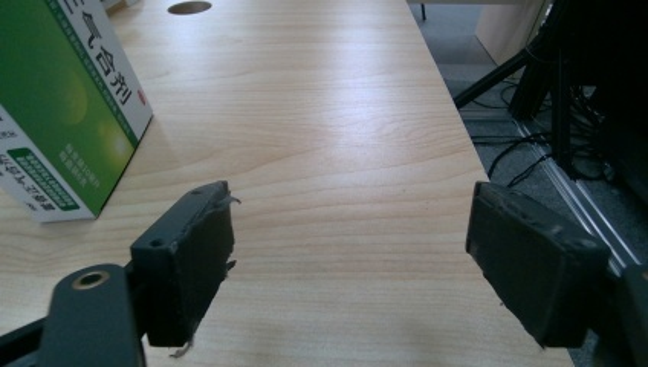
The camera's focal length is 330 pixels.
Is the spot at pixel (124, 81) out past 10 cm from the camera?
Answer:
yes
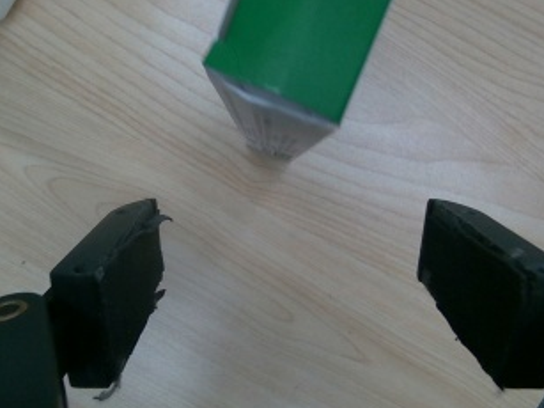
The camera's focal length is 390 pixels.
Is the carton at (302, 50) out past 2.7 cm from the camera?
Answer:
yes
